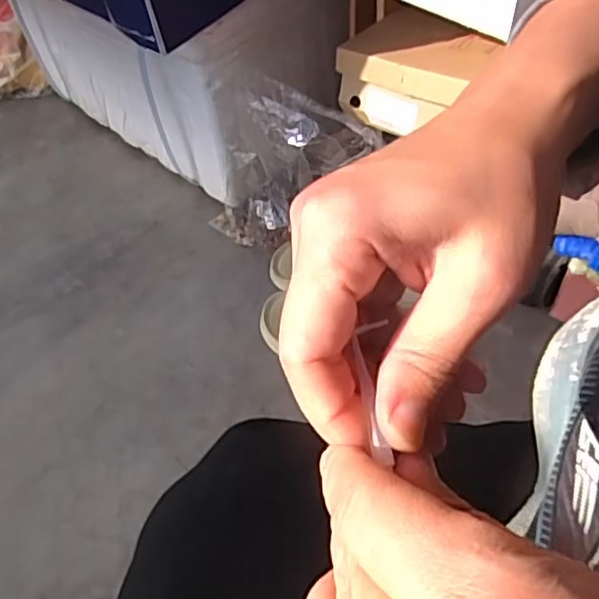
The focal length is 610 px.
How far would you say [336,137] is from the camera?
0.767m

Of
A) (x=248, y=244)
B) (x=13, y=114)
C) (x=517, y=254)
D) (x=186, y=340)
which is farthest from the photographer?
(x=13, y=114)

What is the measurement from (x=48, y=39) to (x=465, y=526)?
110.6 centimetres

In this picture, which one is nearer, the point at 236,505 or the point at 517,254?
the point at 517,254

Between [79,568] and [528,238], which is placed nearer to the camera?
[528,238]

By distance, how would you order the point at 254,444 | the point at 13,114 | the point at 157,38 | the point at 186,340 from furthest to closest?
the point at 13,114
the point at 186,340
the point at 157,38
the point at 254,444

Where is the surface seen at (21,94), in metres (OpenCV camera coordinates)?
(-0.584, -0.429, 1.188)

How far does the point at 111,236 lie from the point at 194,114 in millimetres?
269

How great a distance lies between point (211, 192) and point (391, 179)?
2.735 ft

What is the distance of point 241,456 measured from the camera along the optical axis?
36.7 cm

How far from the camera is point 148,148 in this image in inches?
40.30

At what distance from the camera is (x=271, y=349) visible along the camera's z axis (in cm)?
83.3

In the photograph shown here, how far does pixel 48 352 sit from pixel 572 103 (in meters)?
0.805

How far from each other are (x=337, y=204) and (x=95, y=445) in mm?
699

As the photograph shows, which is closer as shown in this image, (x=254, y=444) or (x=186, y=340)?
(x=254, y=444)

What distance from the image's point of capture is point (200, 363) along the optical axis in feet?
2.749

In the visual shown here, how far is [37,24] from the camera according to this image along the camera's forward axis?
97.3 centimetres

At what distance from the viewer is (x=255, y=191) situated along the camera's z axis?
0.893 meters

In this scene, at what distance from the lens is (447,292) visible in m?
0.181

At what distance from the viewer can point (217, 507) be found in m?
0.340

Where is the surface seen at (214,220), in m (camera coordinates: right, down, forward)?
(-0.142, -0.133, 0.983)

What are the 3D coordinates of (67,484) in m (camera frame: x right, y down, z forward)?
(-0.288, 0.224, 0.764)

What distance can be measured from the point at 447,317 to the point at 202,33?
64.8 cm
